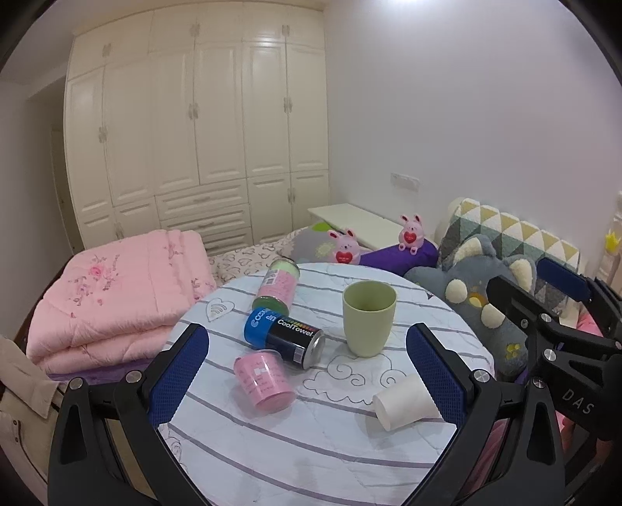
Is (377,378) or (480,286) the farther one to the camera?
(480,286)

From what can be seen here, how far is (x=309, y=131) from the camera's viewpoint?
1940 millimetres

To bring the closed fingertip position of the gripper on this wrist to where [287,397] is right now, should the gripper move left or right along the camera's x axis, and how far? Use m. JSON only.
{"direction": "left", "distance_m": 0.022}

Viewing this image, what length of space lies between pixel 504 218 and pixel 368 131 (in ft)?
3.800

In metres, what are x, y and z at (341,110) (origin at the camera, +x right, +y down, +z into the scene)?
(0.297, -1.220, 1.737)

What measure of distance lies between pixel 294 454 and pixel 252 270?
4.147 feet

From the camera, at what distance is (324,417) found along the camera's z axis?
250mm

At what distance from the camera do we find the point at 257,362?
271mm

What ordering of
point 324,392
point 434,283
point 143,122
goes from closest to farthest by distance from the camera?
point 324,392 → point 434,283 → point 143,122

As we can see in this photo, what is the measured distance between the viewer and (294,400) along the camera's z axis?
0.898 ft

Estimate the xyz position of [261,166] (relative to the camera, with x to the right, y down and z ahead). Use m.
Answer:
(-0.372, -0.757, 1.896)

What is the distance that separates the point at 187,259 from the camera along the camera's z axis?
1.132 metres

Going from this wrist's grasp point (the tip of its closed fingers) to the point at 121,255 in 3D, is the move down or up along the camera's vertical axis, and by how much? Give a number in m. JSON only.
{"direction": "up", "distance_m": 0.039}

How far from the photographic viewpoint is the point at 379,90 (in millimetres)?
1302

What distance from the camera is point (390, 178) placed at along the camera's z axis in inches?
59.10

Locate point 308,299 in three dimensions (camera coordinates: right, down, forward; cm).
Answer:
(0.5, 8.7, 47.6)

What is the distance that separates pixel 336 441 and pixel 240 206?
1.941 m

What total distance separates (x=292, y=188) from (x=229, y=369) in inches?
76.53

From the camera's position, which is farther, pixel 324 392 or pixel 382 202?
pixel 382 202

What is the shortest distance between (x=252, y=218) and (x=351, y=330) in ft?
6.096

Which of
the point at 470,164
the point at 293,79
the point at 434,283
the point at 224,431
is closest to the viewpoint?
the point at 224,431

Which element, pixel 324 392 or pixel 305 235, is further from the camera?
pixel 305 235

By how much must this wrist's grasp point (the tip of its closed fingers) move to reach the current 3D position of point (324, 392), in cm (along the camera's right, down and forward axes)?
(2.4, 14.9, 15.5)

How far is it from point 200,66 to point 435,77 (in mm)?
1663

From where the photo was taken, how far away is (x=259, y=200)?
201.3 centimetres

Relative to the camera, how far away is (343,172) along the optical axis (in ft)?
6.479

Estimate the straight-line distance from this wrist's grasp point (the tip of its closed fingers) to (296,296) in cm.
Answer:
36.0
